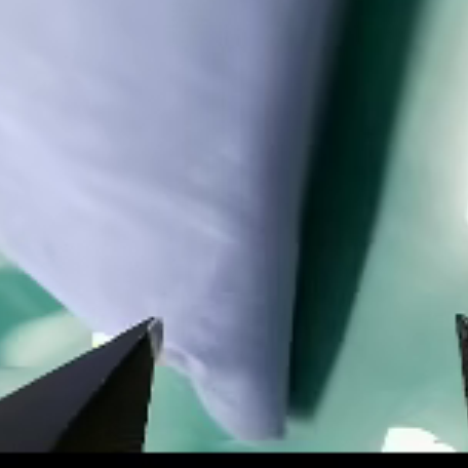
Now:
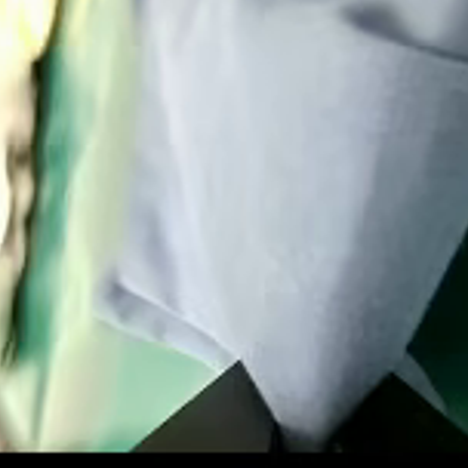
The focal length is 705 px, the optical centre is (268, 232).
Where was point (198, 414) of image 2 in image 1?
on the gripper
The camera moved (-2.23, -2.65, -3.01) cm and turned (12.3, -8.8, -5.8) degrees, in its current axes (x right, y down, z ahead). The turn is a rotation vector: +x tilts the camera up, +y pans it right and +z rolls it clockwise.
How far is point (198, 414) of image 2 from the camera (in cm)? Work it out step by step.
Same point in image 1: it moves with the camera, so can't triangulate
Depth by eye ~ 11.7 cm
